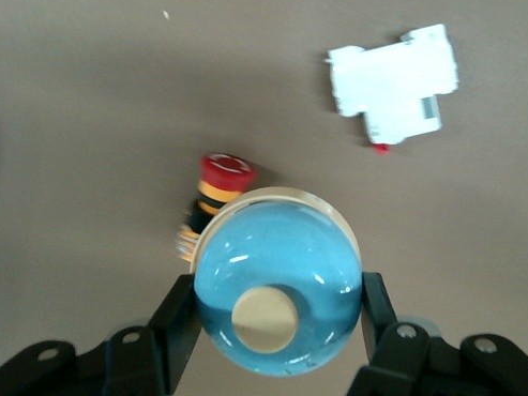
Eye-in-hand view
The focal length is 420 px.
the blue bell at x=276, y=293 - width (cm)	6
